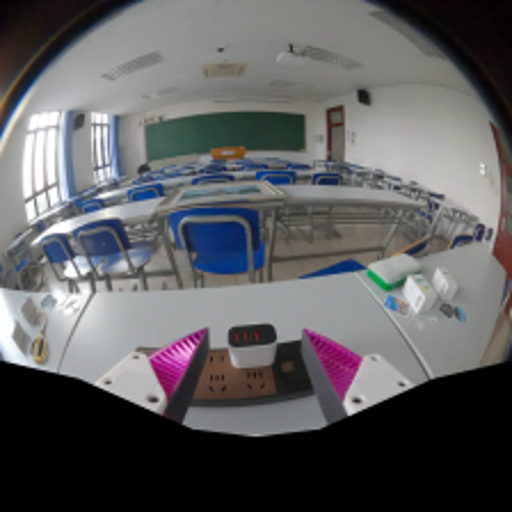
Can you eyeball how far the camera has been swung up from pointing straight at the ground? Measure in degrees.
59
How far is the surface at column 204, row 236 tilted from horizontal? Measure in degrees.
79
